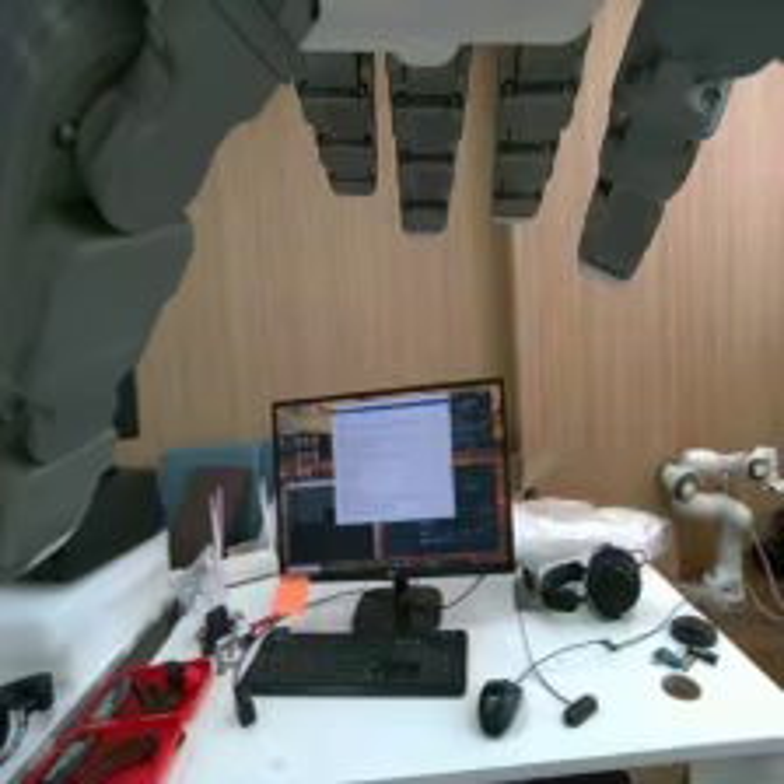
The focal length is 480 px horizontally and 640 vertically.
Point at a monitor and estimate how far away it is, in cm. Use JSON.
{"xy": [397, 484], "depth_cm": 107.3}
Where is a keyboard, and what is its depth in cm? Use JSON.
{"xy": [288, 663], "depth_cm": 95.3}
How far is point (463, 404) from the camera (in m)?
1.052
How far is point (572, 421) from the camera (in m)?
2.508
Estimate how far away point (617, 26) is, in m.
2.461
